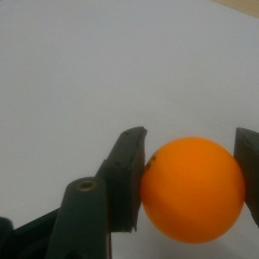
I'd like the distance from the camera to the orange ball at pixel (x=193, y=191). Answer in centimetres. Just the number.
7.2
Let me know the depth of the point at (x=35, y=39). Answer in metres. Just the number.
0.274
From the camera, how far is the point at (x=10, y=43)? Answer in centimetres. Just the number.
27.4
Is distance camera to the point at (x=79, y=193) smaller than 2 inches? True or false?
false
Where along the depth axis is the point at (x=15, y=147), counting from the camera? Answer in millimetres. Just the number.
194
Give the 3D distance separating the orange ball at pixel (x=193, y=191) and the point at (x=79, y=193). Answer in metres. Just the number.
0.034
